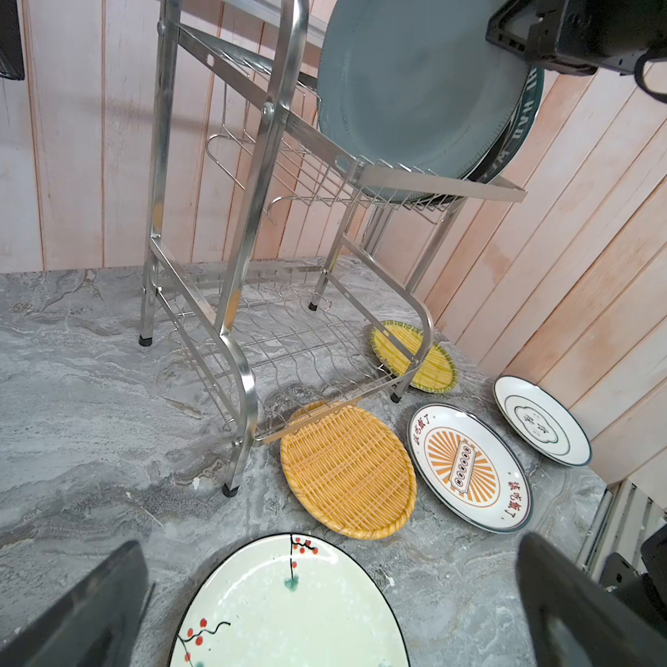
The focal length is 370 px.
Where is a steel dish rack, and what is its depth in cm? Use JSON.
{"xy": [261, 329], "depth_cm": 61.1}
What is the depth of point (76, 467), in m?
0.359
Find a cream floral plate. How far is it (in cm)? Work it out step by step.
Pixel: (287, 605)
Edges: (192, 600), (385, 600)
Size in pixels = 385 − 192 = 193 px
Physical size ≈ 17.7 cm
Depth = focal length × physical size ÷ size in pixels = 370 × 17.7 ÷ 193 = 33.9 cm
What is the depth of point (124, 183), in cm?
55.1
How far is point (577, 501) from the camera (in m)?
0.601
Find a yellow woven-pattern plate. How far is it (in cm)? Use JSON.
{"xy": [347, 464], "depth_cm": 47.0}
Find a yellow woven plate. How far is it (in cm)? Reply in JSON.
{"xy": [436, 378], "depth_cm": 67.2}
